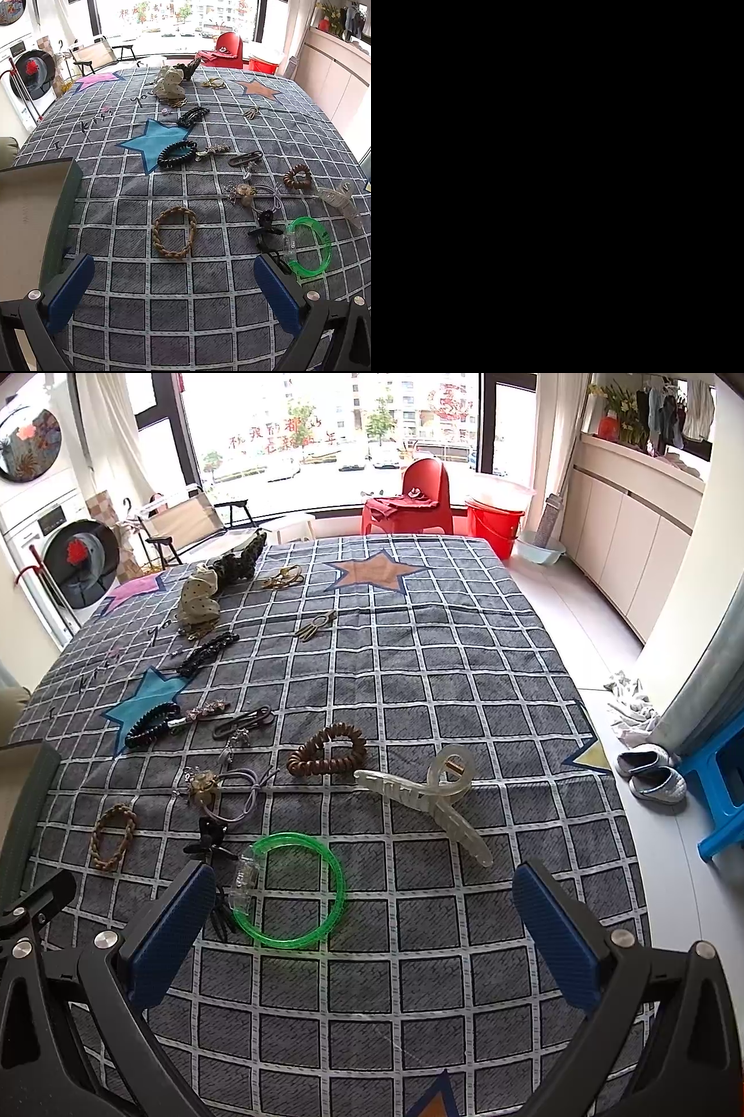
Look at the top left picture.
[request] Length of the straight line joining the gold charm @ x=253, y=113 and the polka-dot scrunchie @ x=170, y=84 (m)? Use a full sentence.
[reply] Between the gold charm @ x=253, y=113 and the polka-dot scrunchie @ x=170, y=84, the distance is 0.179 m.
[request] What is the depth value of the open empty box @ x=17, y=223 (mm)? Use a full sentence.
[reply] Measured from the camera, the open empty box @ x=17, y=223 is 193 mm away.
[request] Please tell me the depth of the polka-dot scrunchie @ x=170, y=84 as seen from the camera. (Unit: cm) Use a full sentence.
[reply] Along the camera's viewing axis, the polka-dot scrunchie @ x=170, y=84 is 35.6 cm out.
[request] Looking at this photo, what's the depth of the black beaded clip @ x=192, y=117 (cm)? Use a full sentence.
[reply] The black beaded clip @ x=192, y=117 is at a depth of 32.3 cm.
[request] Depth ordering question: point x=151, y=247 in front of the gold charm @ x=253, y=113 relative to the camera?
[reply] yes
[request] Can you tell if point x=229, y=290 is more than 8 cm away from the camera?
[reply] yes
